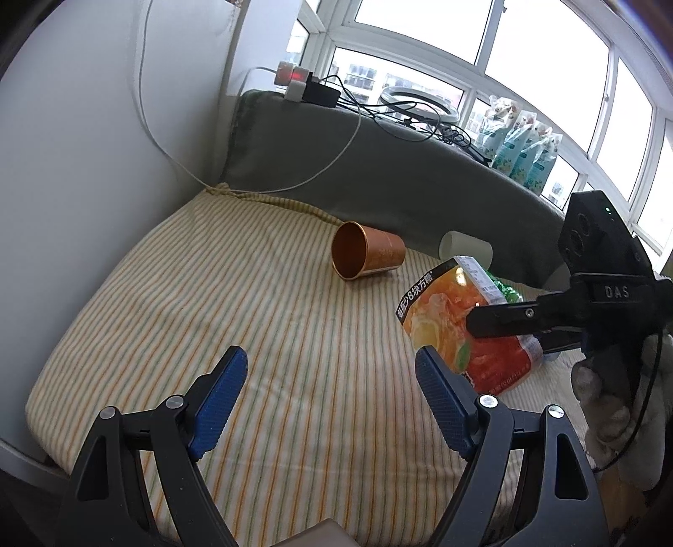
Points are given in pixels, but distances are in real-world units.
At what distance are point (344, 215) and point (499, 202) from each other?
1.048 feet

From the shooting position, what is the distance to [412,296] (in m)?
0.176

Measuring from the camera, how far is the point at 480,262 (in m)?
0.443

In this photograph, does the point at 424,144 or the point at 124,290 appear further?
the point at 424,144

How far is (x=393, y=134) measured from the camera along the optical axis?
0.384 m

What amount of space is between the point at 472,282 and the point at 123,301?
0.314m

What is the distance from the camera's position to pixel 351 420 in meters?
0.188

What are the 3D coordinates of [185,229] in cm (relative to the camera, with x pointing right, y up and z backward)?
(-20.7, 7.1, -31.9)

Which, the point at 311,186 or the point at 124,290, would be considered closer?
the point at 124,290

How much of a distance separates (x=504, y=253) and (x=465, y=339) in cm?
47.0

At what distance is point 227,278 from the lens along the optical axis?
10.86 inches

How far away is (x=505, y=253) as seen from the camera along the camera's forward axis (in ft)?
1.585

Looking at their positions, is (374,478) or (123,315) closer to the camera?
(374,478)

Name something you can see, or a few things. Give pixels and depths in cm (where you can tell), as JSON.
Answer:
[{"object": "green bottle", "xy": [502, 290]}, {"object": "snack bag", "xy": [467, 324], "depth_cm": 13.3}]

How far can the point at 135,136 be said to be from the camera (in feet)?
0.752

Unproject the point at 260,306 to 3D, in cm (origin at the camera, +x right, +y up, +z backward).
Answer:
(-7.4, -2.7, -25.8)

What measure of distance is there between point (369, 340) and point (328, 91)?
420 mm

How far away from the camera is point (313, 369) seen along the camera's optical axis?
8.62 inches
